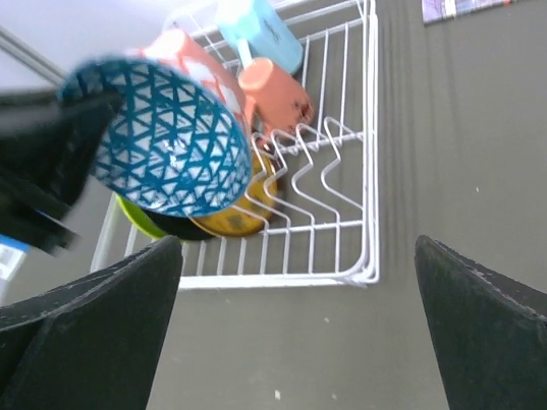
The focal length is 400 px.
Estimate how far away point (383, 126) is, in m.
0.49
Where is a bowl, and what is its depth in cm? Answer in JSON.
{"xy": [170, 140], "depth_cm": 28.6}
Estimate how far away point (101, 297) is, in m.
0.09
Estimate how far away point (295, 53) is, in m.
0.56
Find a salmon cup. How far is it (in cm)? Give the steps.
Position in the image: (275, 96)
Opposite edges: (251, 63), (292, 134)
Apparent size = sqrt((292 - 251)**2 + (134 - 63)**2) = 82 px
True size ~ 9.9 cm
Depth = focal length * true size / apparent size = 400 * 9.9 / 82 = 48.3 cm
